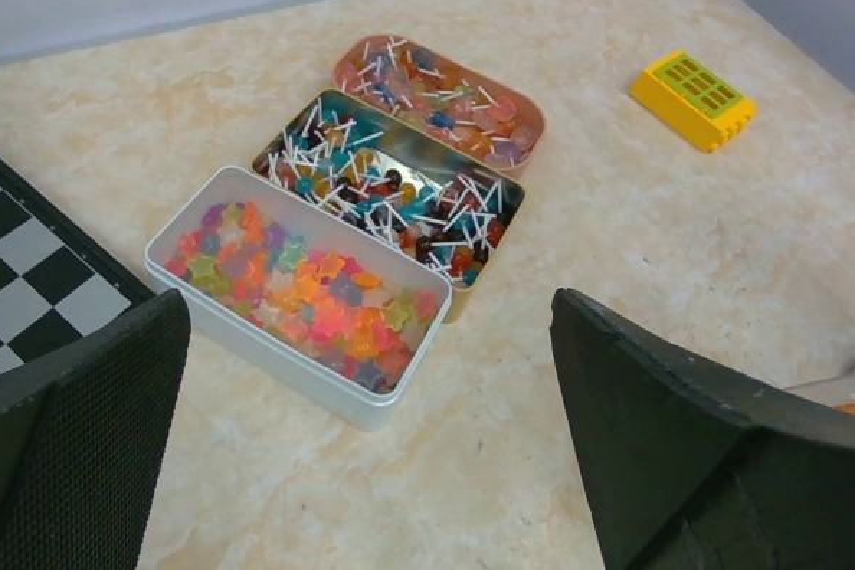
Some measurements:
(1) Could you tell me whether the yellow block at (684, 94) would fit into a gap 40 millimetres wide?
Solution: No.
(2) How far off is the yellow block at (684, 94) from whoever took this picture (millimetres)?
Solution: About 594 millimetres.
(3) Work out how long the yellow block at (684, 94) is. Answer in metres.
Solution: around 0.103 metres
